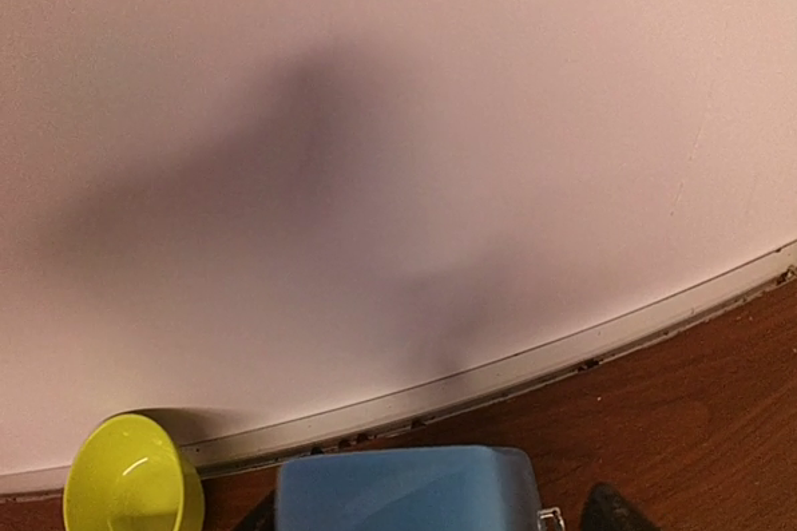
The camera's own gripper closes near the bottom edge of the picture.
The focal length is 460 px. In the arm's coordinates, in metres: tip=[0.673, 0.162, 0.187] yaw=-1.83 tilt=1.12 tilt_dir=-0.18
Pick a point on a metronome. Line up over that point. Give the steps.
Metronome: at (408, 518)
Going straight down, the gripper lands at: (441, 509)
Offset right in the image ≈ 0.001 m
Offset up in the image ≈ -0.007 m
Image right, in the arm's axes = (cos(yaw), sin(yaw)) = (cos(-1.83), sin(-1.83)) = (-0.256, -0.967)
Image up, in the arm's axes = (-sin(yaw), cos(yaw)) = (0.967, -0.256)
Move = offset right * image right + offset up * image up = 0.001 * (-0.256, -0.967) + (-0.007) * (0.967, -0.256) = (-0.007, 0.001) m
New position = tip + move = (0.673, 0.162) + (-0.007, 0.001) = (0.666, 0.163) m
Distance to move = sqrt((-0.007)^2 + 0.001^2) = 0.007 m
Lined up already (within 0.02 m)? 0.007 < 0.02, so yes
